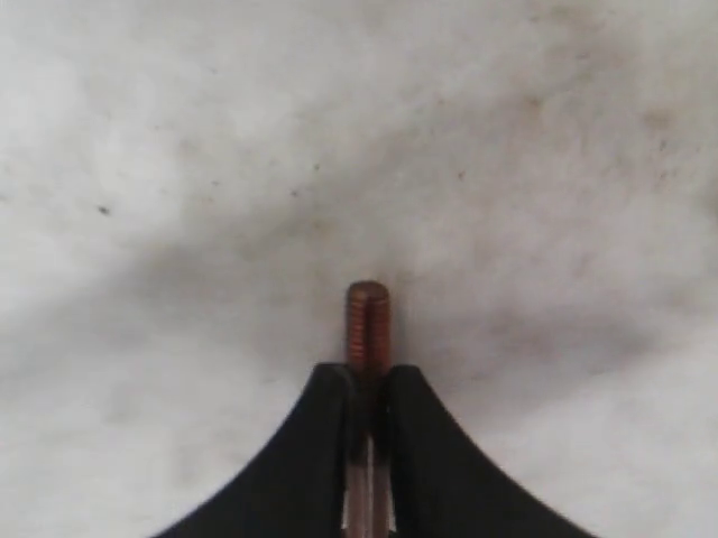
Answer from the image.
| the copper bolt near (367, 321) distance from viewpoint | 12.3 centimetres |
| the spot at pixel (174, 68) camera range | 11.2 centimetres |
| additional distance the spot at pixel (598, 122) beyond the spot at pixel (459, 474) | 4.9 centimetres |
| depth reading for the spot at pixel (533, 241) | 12.9 centimetres |
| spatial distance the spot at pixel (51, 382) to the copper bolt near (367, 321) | 7.3 centimetres |
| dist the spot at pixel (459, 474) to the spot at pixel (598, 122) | 8.6 centimetres |
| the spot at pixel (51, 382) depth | 12.7 centimetres |
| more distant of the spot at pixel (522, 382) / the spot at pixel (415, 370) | the spot at pixel (522, 382) |
